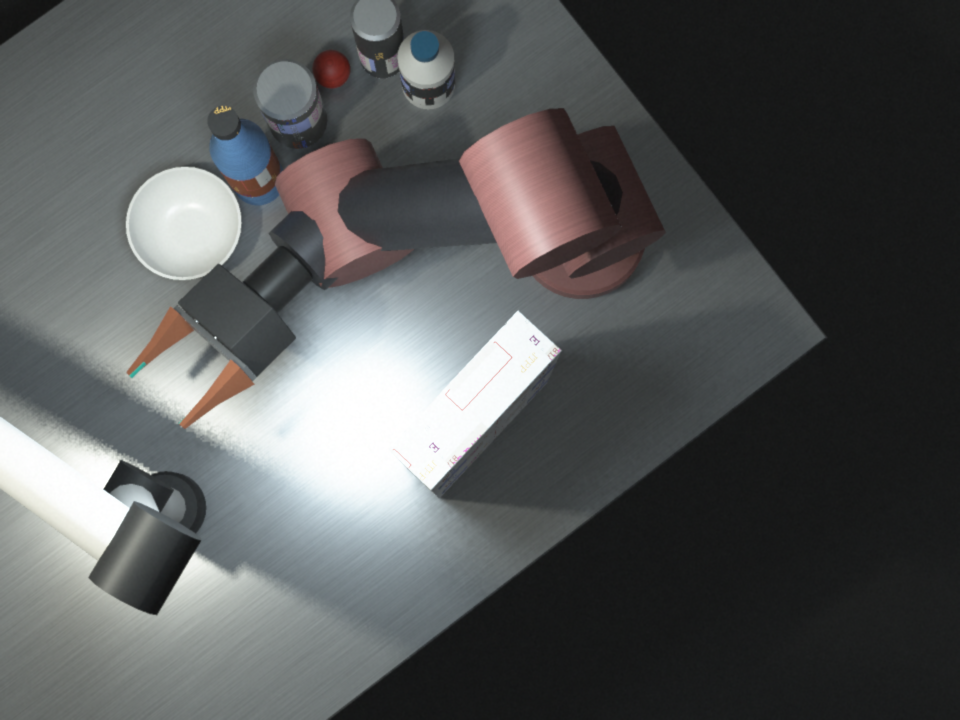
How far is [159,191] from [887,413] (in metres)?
1.22

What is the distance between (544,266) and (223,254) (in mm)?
444

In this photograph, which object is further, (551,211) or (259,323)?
(259,323)

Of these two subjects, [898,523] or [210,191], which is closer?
[210,191]

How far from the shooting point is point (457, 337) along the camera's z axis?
5.298 ft

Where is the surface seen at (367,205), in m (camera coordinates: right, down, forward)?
(-0.109, -0.150, 1.408)

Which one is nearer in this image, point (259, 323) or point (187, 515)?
point (259, 323)

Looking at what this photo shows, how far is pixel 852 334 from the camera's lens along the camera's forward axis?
7.478 ft

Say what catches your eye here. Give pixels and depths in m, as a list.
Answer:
- can (290, 103): 1.521 m
- bowl (183, 223): 1.626 m

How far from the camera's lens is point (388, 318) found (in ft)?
5.31

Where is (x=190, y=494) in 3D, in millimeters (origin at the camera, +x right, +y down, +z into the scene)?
(-310, 144, 1558)

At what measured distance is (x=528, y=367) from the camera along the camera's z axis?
4.346 ft

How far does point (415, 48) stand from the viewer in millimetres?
1521

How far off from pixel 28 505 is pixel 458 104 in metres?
0.73

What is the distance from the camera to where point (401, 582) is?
158.2 cm

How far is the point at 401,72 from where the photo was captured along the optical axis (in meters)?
1.56

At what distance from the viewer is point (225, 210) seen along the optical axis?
1.62m

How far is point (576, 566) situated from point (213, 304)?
0.97m
